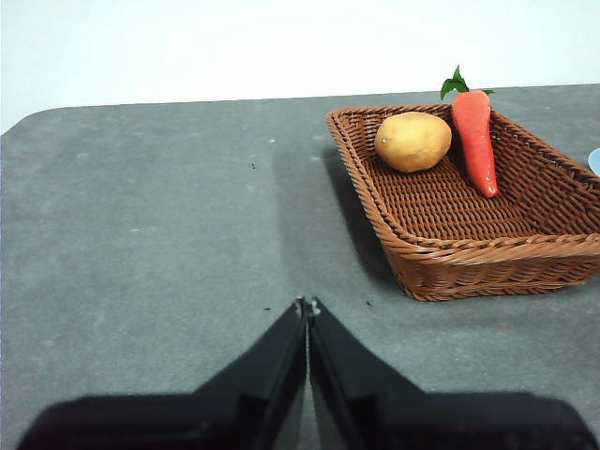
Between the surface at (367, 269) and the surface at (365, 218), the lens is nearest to the surface at (367, 269).
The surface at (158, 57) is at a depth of 0.68m.
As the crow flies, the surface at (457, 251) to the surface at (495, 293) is 0.08m.
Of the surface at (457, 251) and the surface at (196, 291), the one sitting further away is the surface at (196, 291).
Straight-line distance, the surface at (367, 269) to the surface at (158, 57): 0.53m.
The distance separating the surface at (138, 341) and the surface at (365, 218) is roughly 0.23m.
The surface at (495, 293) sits 0.31m from the camera.
